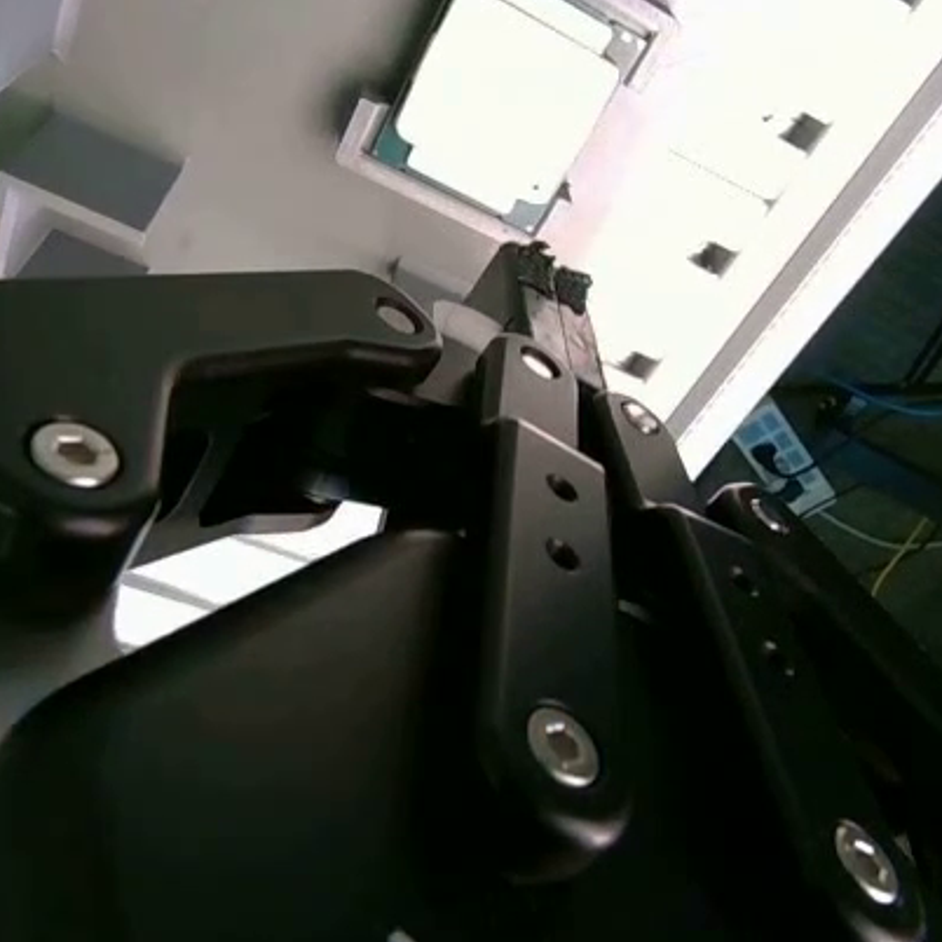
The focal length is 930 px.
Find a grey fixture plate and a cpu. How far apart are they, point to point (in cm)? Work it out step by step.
Grey fixture plate: pixel (207, 38), depth ≈ 21.9 cm
Cpu: pixel (509, 90), depth ≈ 21.2 cm
Gap in the image plane ≈ 7.3 cm
Depth gap = 21.9 − 21.2 = 0.7 cm
Total distance = √(gap in the image plane² + depth gap²) = √(7.3² + 0.7²) = 7.3 cm
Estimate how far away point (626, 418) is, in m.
0.136
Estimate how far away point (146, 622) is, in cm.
35.7
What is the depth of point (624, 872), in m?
0.072
